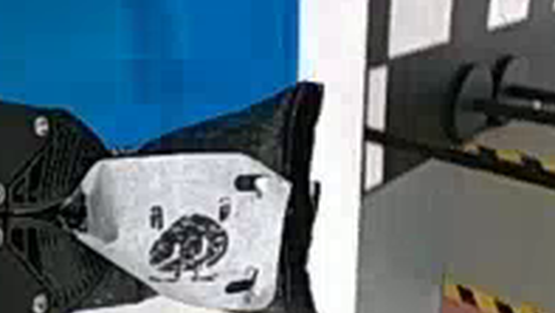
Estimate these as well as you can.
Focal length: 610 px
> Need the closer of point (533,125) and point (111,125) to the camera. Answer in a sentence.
Between point (533,125) and point (111,125), the one closer to the camera is point (111,125).
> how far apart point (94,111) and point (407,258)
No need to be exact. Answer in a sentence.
The distance separating point (94,111) and point (407,258) is roughly 2.2 m.
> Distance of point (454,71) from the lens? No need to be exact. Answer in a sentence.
In this image, the depth of point (454,71) is roughly 2.4 m.
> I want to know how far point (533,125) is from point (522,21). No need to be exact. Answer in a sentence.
The distance from point (533,125) to point (522,21) is 0.5 m.
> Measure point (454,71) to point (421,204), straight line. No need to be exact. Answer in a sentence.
The real-world distance between point (454,71) and point (421,204) is approximately 0.5 m.
